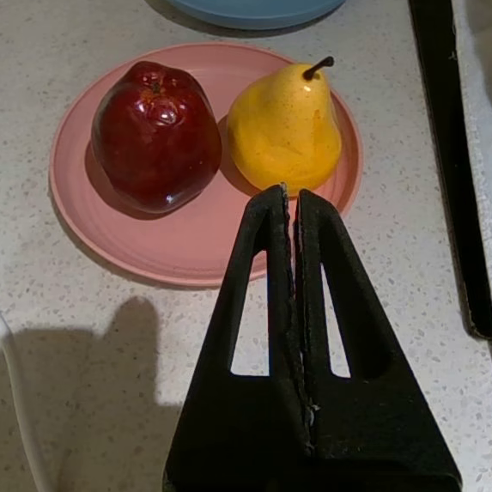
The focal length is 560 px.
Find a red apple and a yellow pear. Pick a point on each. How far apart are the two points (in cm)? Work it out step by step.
Red apple: pixel (154, 134), depth ≈ 29.7 cm
Yellow pear: pixel (283, 128), depth ≈ 31.1 cm
Offset in the image plane ≈ 7.0 cm
Depth offset = 31.1 - 29.7 = 1.4 cm
Total distance = √(offset in the image plane² + depth offset²) = √(7.0² + 1.4²) = 7.1 cm
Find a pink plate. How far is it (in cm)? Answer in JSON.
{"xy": [173, 248], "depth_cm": 34.6}
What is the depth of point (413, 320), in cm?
32.4
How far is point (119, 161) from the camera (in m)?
0.31
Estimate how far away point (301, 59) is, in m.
0.44
